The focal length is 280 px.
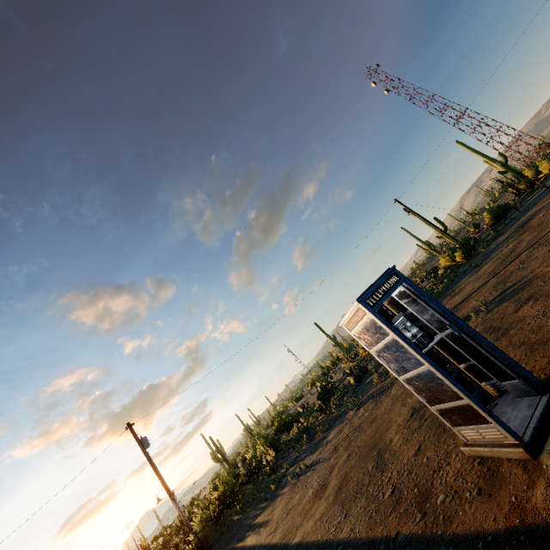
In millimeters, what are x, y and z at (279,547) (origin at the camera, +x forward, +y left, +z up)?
(7117, -122, -7062)

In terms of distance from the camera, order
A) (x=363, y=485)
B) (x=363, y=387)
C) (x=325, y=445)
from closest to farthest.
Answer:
(x=363, y=485) < (x=325, y=445) < (x=363, y=387)

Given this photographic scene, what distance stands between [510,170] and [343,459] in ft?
116

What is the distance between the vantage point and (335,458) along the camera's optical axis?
952 cm

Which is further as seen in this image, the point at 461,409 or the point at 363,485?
the point at 363,485

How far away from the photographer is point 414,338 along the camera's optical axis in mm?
4758

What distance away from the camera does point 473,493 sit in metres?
3.55

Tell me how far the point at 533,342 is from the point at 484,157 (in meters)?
34.4

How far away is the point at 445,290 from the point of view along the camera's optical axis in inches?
787

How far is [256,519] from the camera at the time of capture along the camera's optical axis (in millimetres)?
11320

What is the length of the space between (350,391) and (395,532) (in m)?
15.6

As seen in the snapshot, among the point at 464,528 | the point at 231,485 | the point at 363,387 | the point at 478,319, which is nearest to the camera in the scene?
the point at 464,528

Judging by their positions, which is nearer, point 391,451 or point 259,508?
point 391,451

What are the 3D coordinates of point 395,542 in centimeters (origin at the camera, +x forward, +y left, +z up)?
(394, -173, -384)

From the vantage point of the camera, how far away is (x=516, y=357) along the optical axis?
527cm

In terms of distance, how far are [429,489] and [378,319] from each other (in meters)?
2.86

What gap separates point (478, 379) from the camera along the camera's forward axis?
4.61m

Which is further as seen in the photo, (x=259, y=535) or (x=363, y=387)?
(x=363, y=387)

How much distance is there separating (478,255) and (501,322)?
18158 millimetres

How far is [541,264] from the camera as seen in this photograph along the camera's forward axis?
8.19 meters

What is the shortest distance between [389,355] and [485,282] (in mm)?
11044

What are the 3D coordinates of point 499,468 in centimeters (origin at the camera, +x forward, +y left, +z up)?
(352, -288, -248)

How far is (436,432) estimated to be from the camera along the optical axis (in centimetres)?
546
